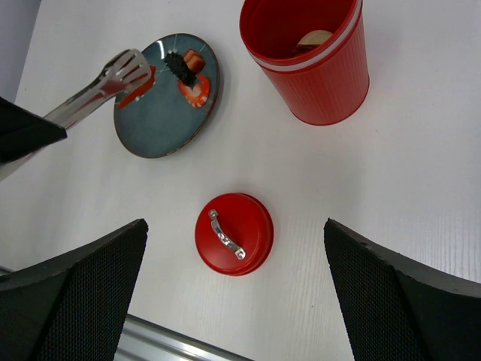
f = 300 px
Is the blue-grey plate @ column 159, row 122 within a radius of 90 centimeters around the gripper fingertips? yes
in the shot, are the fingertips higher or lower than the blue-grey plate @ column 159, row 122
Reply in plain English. In the shot, the fingertips appear lower than the blue-grey plate @ column 159, row 122.
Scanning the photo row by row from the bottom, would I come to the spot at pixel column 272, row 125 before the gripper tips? No.
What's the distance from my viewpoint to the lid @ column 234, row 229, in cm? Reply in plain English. Somewhere near 37.5 centimeters.
